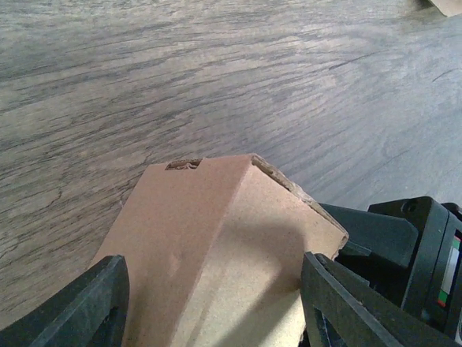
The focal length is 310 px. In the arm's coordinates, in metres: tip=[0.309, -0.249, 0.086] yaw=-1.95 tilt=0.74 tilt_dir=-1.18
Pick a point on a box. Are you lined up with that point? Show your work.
Box: at (214, 234)
Where the gripper would land if lowered vertically: (214, 273)
Error right in the image ≈ -0.006 m
Error up in the image ≈ 0.013 m
Image right, in the arm's axes = (cos(yaw), sin(yaw)) = (cos(-1.95), sin(-1.95)) = (-0.370, -0.929)
Image up, in the arm's axes = (-sin(yaw), cos(yaw)) = (0.929, -0.370)
Move = error right × image right + error up × image up = -0.006 × (-0.370, -0.929) + 0.013 × (0.929, -0.370) = (0.014, 0.001) m
New position = tip + move = (0.309, -0.249) + (0.014, 0.001) = (0.323, -0.248) m
Length of the move = √(0.014² + 0.001²) = 0.014 m
Lined up (within 0.02 m)? 0.014 < 0.02, so yes
